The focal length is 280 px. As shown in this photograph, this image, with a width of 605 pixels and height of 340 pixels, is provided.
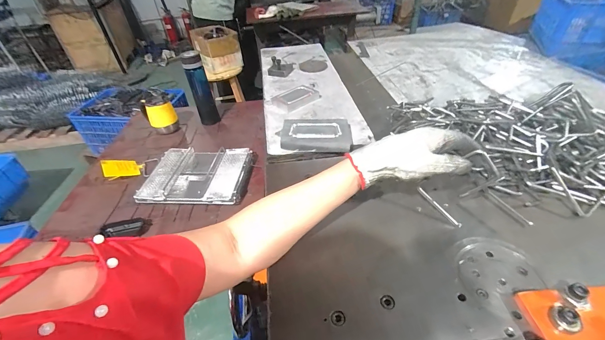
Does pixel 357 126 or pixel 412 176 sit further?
pixel 357 126

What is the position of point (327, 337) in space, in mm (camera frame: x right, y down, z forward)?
(28, 189, 319)

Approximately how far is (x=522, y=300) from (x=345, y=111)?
1.709 feet

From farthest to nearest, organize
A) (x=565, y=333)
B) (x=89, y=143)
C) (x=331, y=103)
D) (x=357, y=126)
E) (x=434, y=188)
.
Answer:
(x=89, y=143)
(x=331, y=103)
(x=357, y=126)
(x=434, y=188)
(x=565, y=333)

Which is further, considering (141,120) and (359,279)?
(141,120)

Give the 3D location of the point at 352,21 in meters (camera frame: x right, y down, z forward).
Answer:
(0.297, -0.892, 1.675)

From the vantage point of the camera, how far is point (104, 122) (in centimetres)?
175.5

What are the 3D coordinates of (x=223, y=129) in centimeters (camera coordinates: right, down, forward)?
(-31.8, -16.5, 112.7)

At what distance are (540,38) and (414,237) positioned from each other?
7.773 ft

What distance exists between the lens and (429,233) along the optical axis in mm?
418

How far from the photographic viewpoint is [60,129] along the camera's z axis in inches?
87.47

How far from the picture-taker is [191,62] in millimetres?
1049

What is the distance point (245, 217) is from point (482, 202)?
1.242 ft

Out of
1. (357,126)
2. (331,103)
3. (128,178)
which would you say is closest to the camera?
(357,126)

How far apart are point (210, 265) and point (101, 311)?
124 mm

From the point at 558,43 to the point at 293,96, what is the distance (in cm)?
210.9

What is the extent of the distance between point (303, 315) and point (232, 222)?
148 millimetres

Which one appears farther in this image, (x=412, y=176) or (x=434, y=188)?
(x=434, y=188)

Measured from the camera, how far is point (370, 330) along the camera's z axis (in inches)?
12.71

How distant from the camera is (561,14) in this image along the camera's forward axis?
71.51 inches

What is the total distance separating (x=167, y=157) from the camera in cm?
97.0

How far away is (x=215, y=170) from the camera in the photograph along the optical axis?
906mm

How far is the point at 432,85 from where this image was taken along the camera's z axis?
795 millimetres
